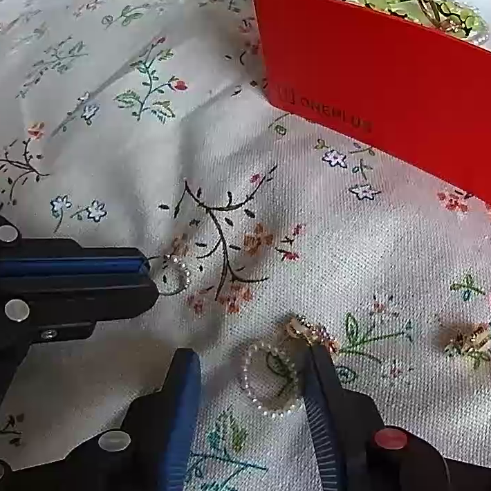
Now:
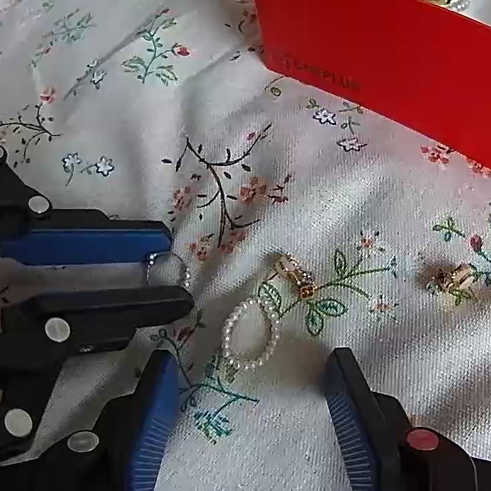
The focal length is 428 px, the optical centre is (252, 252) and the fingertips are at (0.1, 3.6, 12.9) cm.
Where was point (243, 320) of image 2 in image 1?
[249, 387]
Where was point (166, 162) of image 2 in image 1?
[163, 208]
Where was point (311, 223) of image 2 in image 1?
[322, 283]
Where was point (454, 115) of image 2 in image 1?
[473, 159]
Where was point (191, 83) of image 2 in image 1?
[190, 120]
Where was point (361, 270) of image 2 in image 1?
[373, 337]
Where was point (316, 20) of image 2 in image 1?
[328, 54]
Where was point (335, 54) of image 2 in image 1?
[347, 91]
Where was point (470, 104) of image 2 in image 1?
out of view
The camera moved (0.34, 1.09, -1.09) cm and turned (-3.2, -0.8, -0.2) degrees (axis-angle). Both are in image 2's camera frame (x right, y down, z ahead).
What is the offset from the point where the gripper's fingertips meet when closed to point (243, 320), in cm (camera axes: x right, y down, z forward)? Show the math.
In image 1: (249, 387)
Lens distortion: too large to triangulate
Depth ≈ 12.8 cm
Right of the camera = (x - centre x) · depth / focal length = (243 - 252) · 12.8 / 428 = -0.3 cm
Down from the camera = (y - centre y) · depth / focal length = (320 - 252) · 12.8 / 428 = 2.0 cm
From the fingertips = (right, down, depth) - fingertips = (-0.3, 2.0, 12.8) - (0.1, 3.6, 12.9) = (-0.4, -1.6, -0.1) cm
Between the fingers? maybe
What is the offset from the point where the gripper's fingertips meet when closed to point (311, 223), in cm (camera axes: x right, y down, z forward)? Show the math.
In image 1: (322, 283)
Lens distortion: small
With the camera's turn undone = (322, 283) rotated by (3.2, 0.8, 0.2) degrees = (328, 259)
Disparity in y = 259 - 223 = 36 px
Pixels from centre = 259 - 252 = 7 px
Depth = (focal length · move down - pixels from centre · move ahead) / disparity = (428 · 1.09 - 7 · (-1.09)) / 36 = (466.52 - (-7.63)) / 36 = 474.15 / 36 = 13.2 cm
Right of the camera = (x - centre x) · depth / focal length = (311 - 252) · 13.2 / 428 = 1.8 cm
Down from the camera = (y - centre y) · depth / focal length = (223 - 252) · 13.2 / 428 = -0.9 cm
From the fingertips = (right, down, depth) - fingertips = (1.8, -0.9, 13.2) - (0.1, 3.6, 12.9) = (1.7, -4.5, 0.3) cm
Between the fingers? no
